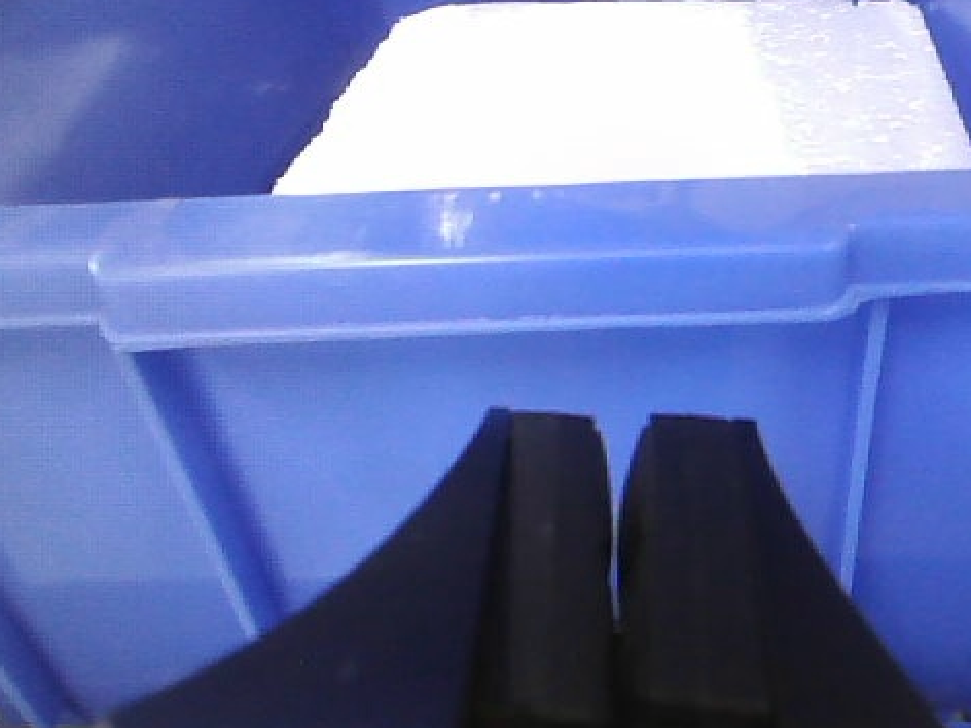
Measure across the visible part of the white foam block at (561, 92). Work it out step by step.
Physical size ≈ 26.2 cm
Opposite edges: (339, 101), (945, 77)
Apparent size = √((945 - 339)² + (101 - 77)²) = 606 px
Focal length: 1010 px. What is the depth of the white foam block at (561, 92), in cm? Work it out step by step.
Distance = focal length · physical size / apparent size = 1010 · 26.2 / 606 = 43.7 cm
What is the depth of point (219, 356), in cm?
19.3
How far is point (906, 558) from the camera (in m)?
0.234
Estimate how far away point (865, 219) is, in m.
0.164
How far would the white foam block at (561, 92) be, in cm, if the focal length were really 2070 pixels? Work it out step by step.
Distance = focal length · physical size / apparent size = 2070 · 26.2 / 606 = 89.5 cm
